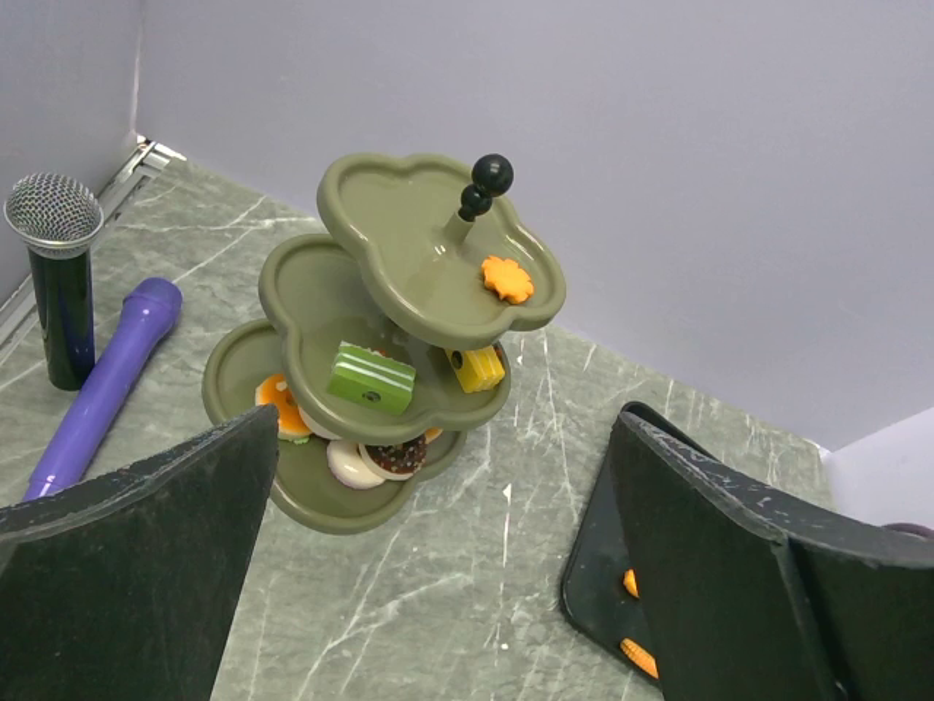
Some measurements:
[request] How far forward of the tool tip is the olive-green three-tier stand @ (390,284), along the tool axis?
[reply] That'd be 18.9 cm.
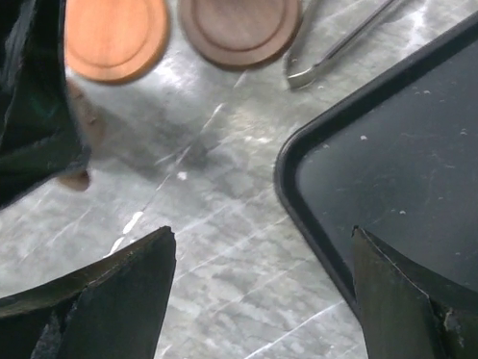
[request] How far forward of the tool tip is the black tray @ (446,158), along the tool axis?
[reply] That'd be 11.4 cm.
